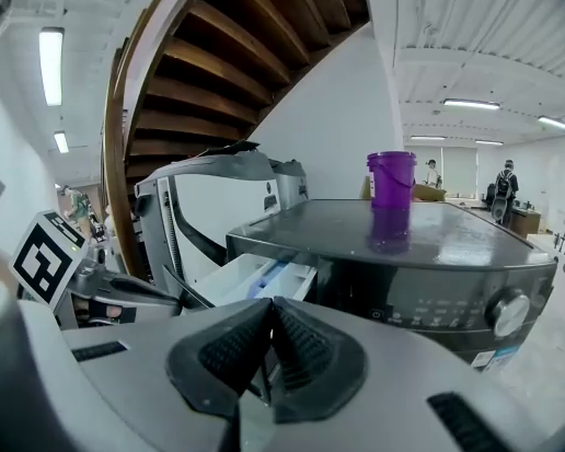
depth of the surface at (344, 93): 121 cm
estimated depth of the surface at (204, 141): 154 cm
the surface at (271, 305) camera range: 10 cm
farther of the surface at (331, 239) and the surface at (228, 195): The surface at (228, 195)
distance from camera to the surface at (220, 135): 150 cm
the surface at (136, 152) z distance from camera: 99 cm
